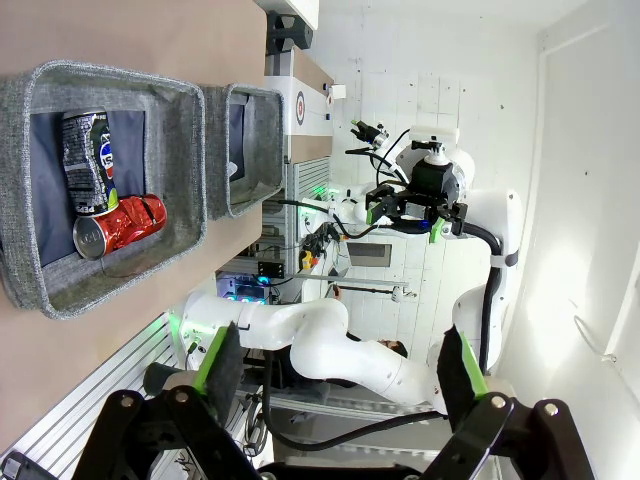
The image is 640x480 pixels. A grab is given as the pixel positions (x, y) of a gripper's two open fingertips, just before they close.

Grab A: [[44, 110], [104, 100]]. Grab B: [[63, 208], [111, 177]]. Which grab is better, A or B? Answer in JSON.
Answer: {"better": "B", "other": "slips"}

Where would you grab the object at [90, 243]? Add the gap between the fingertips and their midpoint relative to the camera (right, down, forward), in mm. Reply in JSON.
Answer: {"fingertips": [[59, 192], [114, 166]], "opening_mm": 89, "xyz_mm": [-253, -72, 331]}

